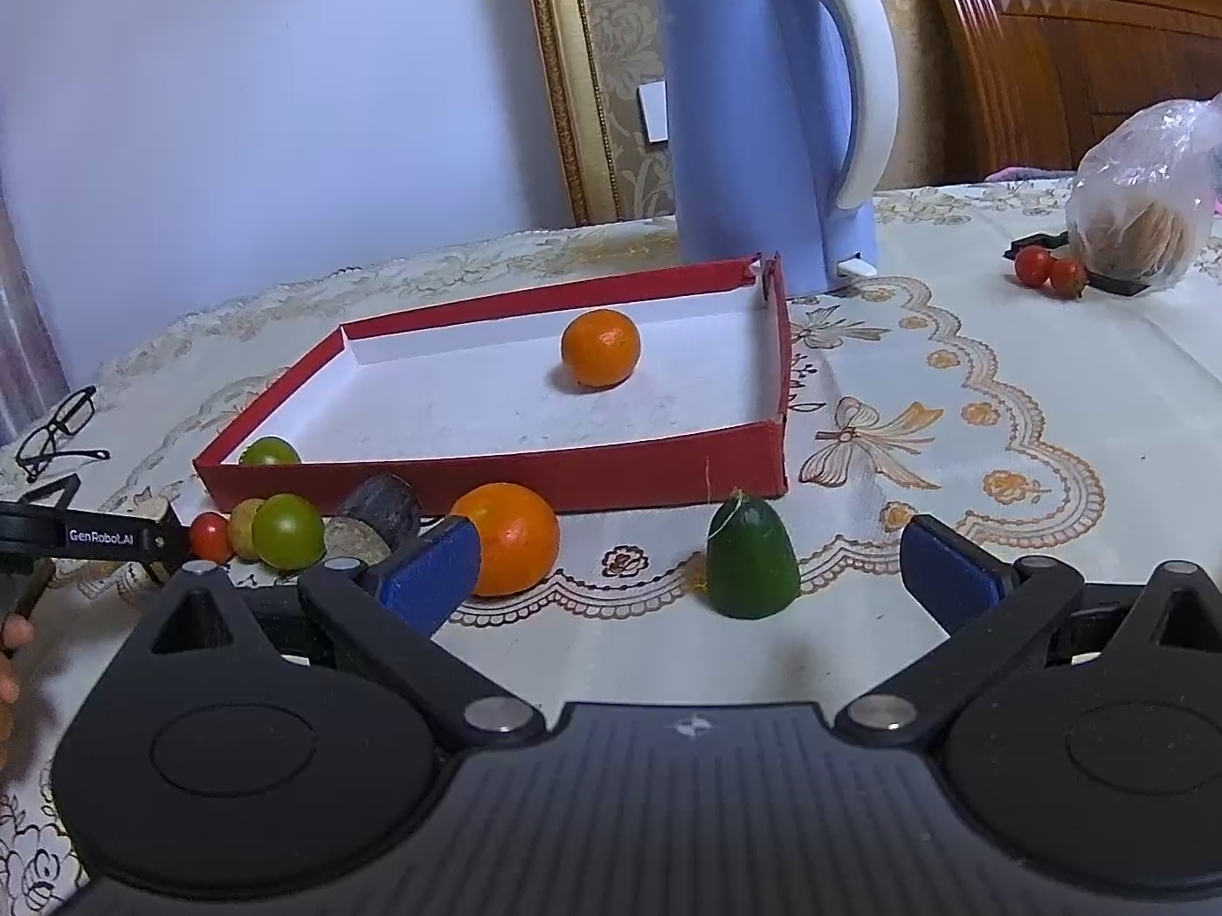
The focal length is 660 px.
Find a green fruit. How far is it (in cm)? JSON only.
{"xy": [754, 577], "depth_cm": 19.7}
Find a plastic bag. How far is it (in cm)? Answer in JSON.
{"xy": [1142, 191], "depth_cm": 31.8}
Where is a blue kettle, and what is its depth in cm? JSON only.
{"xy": [778, 45], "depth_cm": 37.9}
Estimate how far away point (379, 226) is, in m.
1.001
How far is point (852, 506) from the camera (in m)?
0.244
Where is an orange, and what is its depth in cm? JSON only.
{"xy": [516, 526], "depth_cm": 22.1}
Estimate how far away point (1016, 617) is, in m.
0.071
